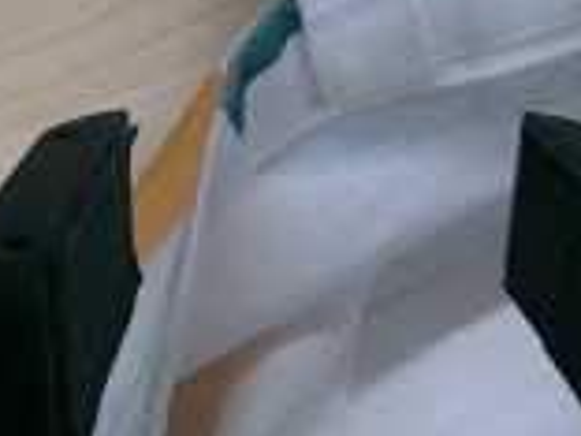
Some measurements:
> Depth to pixel [270, 95], please.
(a) 3.6in (b) 6.5in (c) 2.0in
b
> Depth to pixel [232, 374], please.
(a) 63.0in (b) 14.7in (c) 7.1in (d) 30.5in
c
> Depth to pixel [407, 180], please.
(a) 12.8in (b) 41.2in (c) 7.1in (d) 22.9in
c
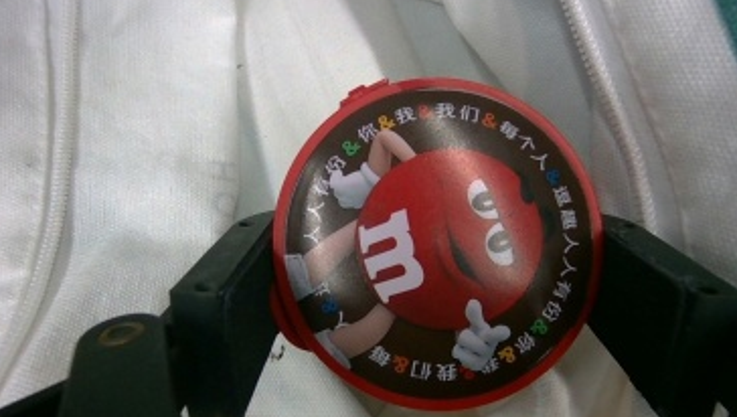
> Depth to the tin seen at [438, 241], please.
(a) 12.9in (b) 6.1in (c) 27.5in (d) 2.9in
d
> Depth to pixel [608, 391], please.
(a) 11.9in (b) 4.0in (c) 8.3in (d) 5.8in
b
> Depth to pixel [727, 86], please.
(a) 2.9in (b) 1.7in
a
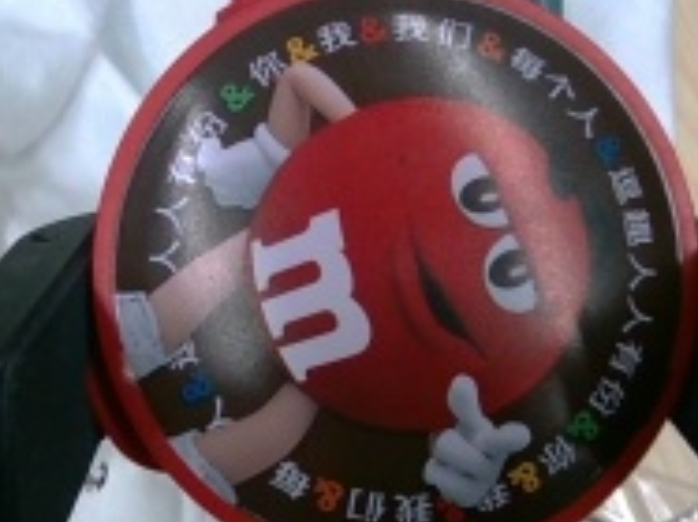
> Depth to the round red candy tin seen at [397, 270], please.
(a) 6.9in (b) 3.4in
b
> Depth to pixel [464, 412], please.
(a) 7.1in (b) 3.5in (c) 1.7in
b
> Depth to pixel [614, 303], please.
(a) 3.5in (b) 1.8in
a
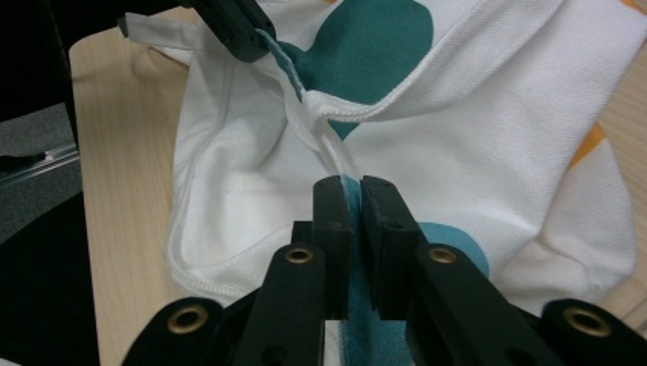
> Depth to the bag seen at [475, 138], please.
(a) 4.8in (b) 2.9in
a
> Depth to pixel [608, 206], please.
(a) 5.5in (b) 2.6in
a
> Depth to pixel [531, 180], please.
(a) 4.2in (b) 7.4in
a
